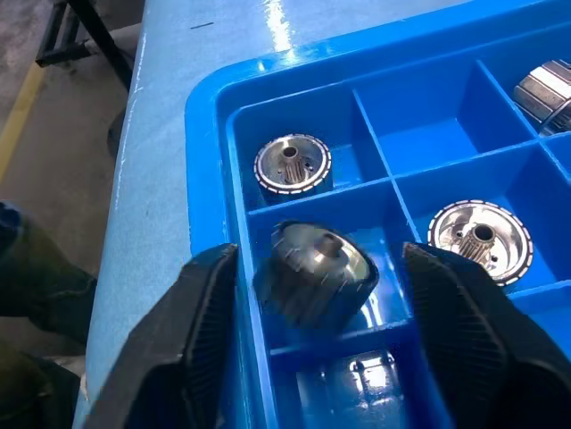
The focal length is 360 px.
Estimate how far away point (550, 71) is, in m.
0.14
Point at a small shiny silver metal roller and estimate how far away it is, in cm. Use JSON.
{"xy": [314, 265], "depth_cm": 9.0}
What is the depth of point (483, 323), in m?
0.07
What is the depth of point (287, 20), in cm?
25.7
